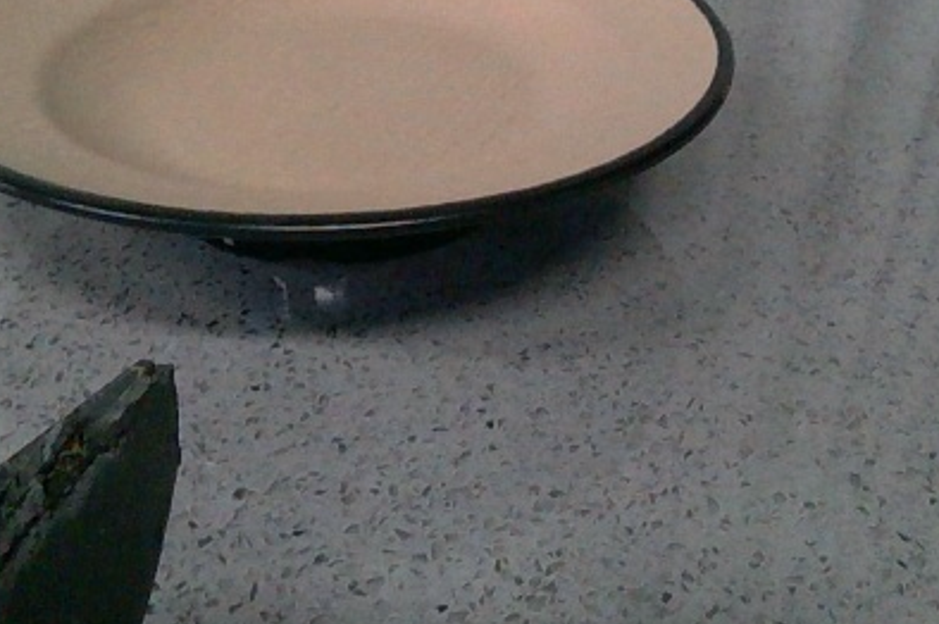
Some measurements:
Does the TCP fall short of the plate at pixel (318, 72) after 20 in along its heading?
no

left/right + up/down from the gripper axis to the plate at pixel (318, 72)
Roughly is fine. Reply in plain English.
The in-plane displacement from the gripper axis to the plate at pixel (318, 72) amounts to 2 in left and 2 in down.

